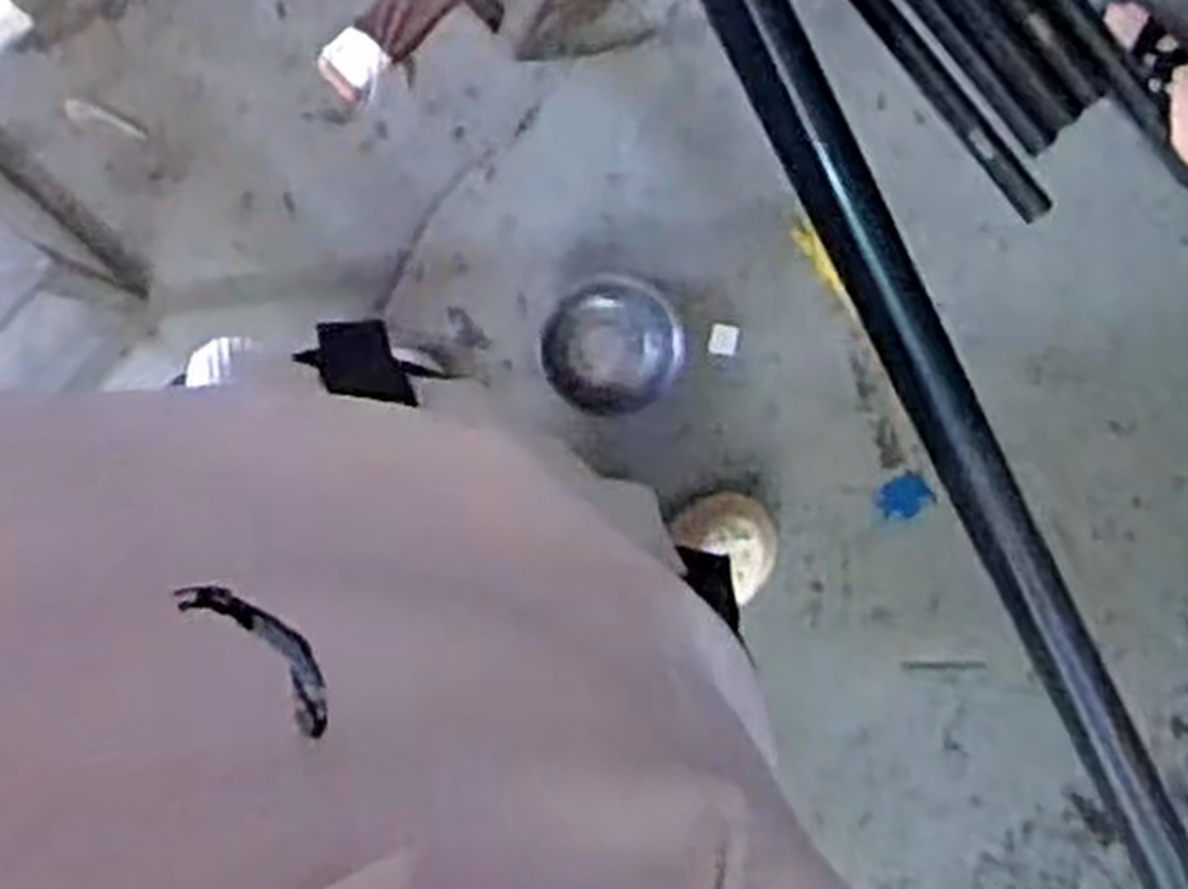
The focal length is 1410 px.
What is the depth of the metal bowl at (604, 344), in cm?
146.2
